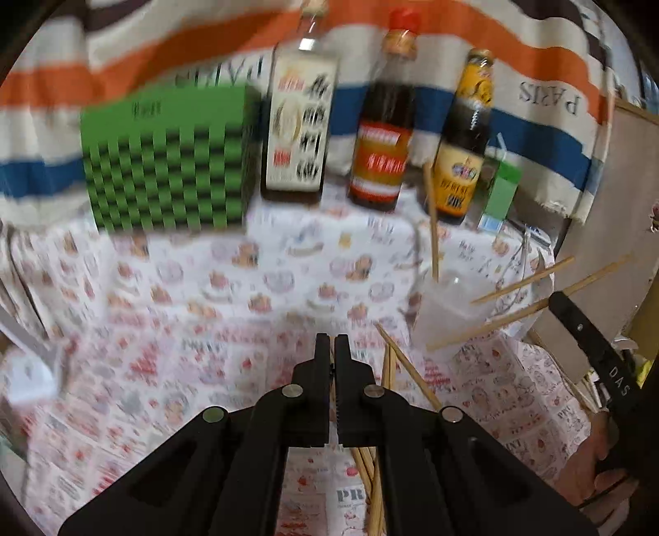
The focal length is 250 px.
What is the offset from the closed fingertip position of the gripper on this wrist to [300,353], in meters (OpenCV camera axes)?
(-0.032, 0.057, 0.159)

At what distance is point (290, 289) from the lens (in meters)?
0.301

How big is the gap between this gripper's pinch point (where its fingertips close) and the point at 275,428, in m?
0.071

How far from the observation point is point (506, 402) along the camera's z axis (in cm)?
24.0

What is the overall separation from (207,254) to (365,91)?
25.0cm

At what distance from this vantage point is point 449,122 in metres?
0.240

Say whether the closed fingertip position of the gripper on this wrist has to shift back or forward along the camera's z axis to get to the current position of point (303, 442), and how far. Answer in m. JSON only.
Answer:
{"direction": "back", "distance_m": 0.064}

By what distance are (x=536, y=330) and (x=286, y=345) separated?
1.575ft

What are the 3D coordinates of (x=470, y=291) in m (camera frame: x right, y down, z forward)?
(0.185, 0.021, 0.292)

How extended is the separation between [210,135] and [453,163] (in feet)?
0.857

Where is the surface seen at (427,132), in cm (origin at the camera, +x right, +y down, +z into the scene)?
(12.4, -17.9, 26.3)

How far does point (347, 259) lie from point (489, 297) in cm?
17.8

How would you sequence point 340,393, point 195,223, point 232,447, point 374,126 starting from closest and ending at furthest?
point 232,447 < point 340,393 < point 195,223 < point 374,126

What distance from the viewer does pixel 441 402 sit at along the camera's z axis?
0.808ft

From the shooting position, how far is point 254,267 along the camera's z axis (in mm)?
274

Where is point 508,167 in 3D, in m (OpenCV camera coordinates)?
(0.243, -0.145, 0.253)

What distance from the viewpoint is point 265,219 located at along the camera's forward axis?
0.801 feet

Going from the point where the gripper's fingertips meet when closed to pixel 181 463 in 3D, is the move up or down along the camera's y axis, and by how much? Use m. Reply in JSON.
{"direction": "down", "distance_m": 0.018}

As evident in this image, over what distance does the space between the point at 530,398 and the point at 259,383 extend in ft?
1.193

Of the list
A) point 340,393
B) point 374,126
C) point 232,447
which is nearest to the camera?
point 232,447

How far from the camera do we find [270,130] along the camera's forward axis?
0.217 meters

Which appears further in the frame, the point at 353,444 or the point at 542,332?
the point at 542,332

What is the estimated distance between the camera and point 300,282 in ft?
0.974

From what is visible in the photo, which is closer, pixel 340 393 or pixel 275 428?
pixel 275 428

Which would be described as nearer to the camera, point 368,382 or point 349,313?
point 368,382

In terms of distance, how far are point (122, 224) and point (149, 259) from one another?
0.197ft

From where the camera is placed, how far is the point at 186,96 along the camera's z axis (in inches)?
5.36
